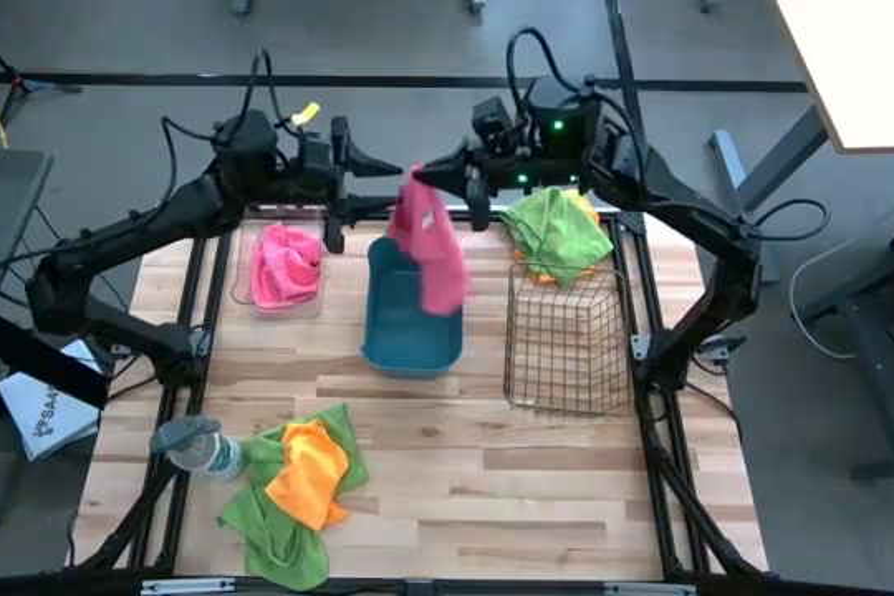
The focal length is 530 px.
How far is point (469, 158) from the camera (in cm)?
65.8
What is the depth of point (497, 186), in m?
0.64
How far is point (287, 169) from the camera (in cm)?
68.3
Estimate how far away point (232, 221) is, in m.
0.68
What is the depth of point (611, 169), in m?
0.58
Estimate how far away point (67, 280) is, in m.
0.64
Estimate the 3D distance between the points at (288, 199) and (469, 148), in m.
0.24
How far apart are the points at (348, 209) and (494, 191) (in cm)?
18.3
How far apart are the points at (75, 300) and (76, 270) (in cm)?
4.9
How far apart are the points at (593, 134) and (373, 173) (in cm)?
28.8
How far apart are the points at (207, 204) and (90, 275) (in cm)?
16.9
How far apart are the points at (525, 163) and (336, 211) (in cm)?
24.0
